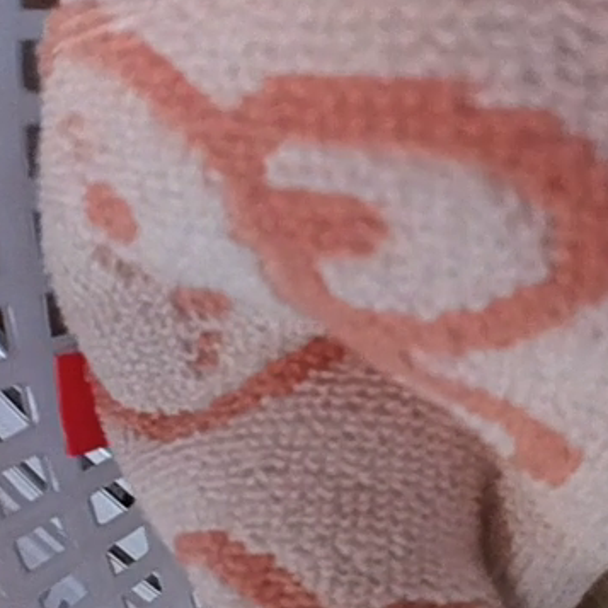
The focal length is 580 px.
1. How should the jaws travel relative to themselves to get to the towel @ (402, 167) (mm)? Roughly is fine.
Right: 1 mm, up: 78 mm and back: 21 mm.
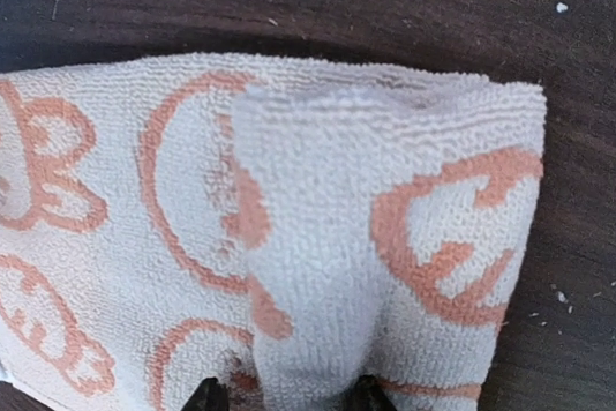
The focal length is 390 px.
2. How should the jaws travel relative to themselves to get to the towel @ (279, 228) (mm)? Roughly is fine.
Left: 2 mm, up: 55 mm and back: 7 mm.
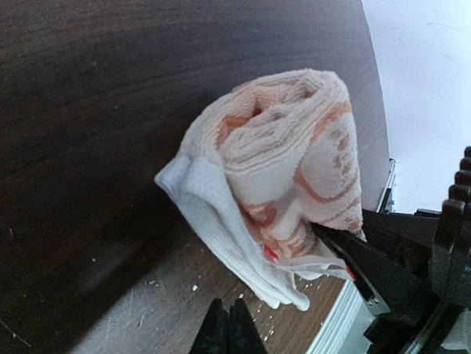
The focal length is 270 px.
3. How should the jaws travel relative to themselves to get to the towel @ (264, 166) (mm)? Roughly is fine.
Right: 14 mm, up: 47 mm and forward: 31 mm.
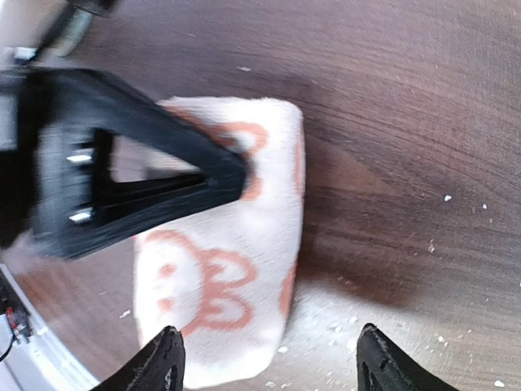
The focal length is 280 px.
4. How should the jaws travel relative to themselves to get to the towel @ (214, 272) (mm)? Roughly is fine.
Left: 23 mm, up: 12 mm and forward: 26 mm.
